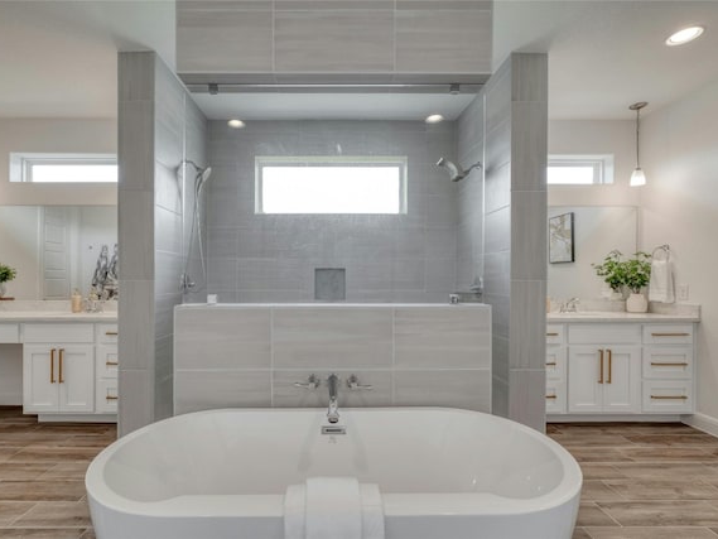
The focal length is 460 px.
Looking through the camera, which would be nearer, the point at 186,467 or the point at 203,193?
the point at 186,467

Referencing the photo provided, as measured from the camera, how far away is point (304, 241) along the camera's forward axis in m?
2.33

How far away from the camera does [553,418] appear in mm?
3518

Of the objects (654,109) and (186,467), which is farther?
(654,109)

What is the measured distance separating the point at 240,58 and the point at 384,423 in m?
1.76

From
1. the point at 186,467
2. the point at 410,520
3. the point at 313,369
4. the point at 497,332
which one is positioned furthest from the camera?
the point at 497,332

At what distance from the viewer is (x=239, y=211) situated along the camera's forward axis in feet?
7.67

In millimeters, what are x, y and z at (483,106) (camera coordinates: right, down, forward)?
(660, -862, 2454)

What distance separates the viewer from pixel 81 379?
10.8ft

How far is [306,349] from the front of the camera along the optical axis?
211 cm

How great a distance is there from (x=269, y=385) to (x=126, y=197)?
52.2 inches

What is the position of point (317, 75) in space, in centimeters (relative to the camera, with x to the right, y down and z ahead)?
(-20, -91, 214)

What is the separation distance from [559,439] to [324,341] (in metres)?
2.02

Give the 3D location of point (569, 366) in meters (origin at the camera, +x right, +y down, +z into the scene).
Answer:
(1.54, 0.71, 3.41)

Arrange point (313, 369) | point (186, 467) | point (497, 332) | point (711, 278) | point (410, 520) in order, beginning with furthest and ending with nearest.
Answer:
point (711, 278) > point (497, 332) > point (313, 369) > point (186, 467) > point (410, 520)

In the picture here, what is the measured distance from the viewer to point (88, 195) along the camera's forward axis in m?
3.81

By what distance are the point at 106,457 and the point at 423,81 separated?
2.02 meters

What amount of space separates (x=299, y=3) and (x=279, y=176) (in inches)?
31.1

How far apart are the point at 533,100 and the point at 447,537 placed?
7.43ft

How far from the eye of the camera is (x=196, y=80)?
7.14ft

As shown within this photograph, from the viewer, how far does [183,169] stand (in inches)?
96.8

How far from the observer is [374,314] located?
214 centimetres

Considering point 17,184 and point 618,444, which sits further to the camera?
point 17,184
